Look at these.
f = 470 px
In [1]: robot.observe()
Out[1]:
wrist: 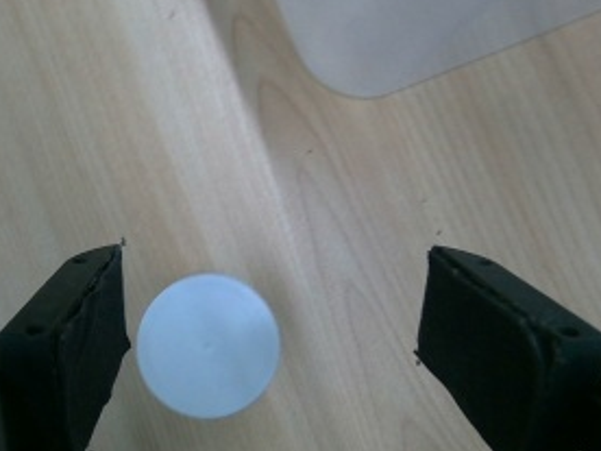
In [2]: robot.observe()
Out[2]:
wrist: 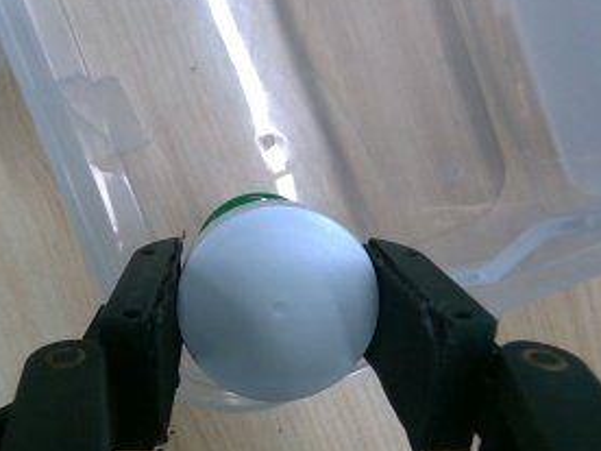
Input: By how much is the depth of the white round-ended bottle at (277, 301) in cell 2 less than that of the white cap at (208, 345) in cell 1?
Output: 4.3cm
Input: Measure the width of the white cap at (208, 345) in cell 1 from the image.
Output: approx. 4.0cm
